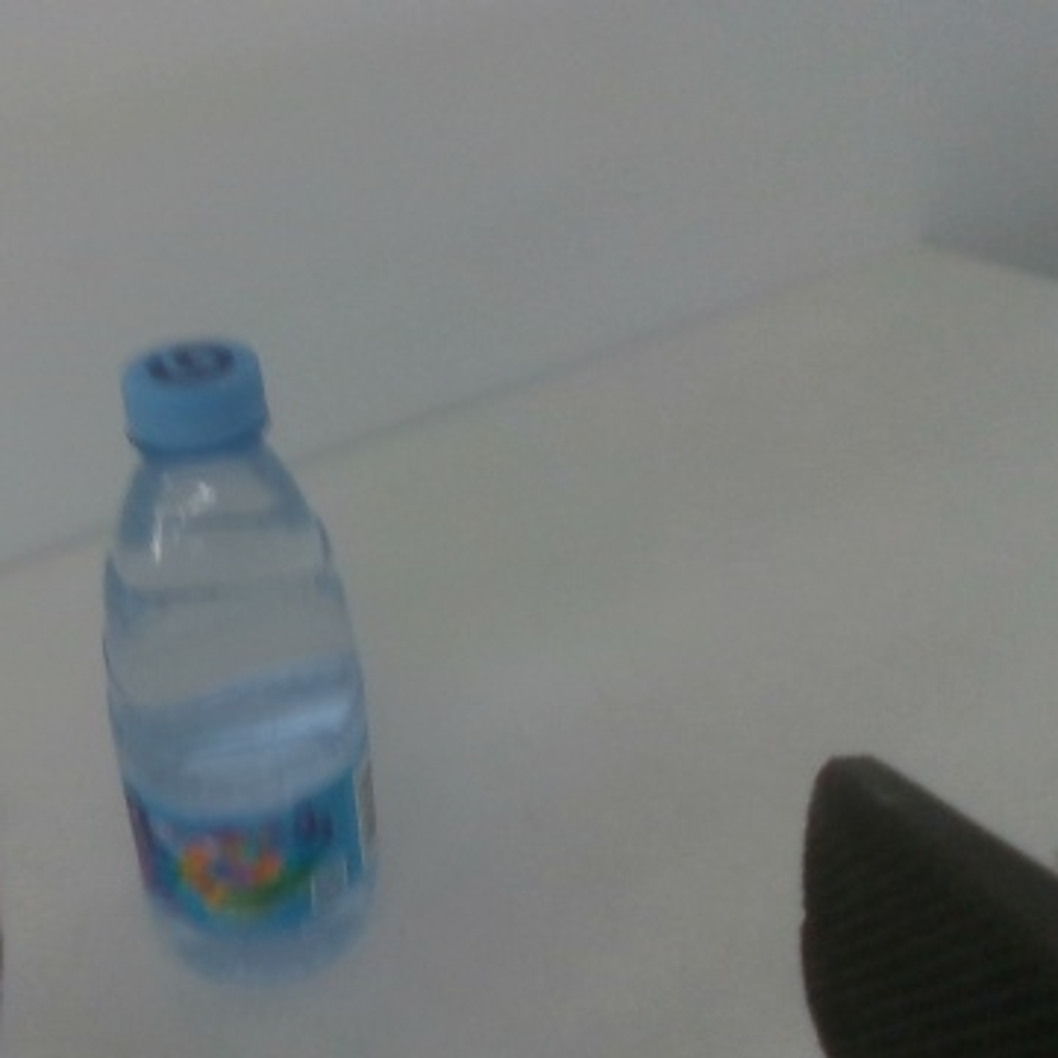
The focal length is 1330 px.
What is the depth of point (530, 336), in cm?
66.0
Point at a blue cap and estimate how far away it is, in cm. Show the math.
Position in the image: (192, 380)
Edges: (124, 404), (264, 386)
Size in the image = sqrt((264 - 124)^2 + (404 - 386)^2) = 141 px
Physical size ≈ 3.1 cm
Distance from the camera = focal length * physical size / size in the image = 1330 * 3.1 / 141 = 29.2 cm
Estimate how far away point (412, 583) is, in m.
0.515
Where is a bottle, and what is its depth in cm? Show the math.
Position in the image: (230, 656)
Edges: (106, 669), (355, 650)
Size in the image = sqrt((355 - 106)^2 + (669 - 650)^2) = 250 px
Physical size ≈ 6.3 cm
Distance from the camera = focal length * physical size / size in the image = 1330 * 6.3 / 250 = 33.5 cm
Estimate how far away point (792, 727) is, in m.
0.425
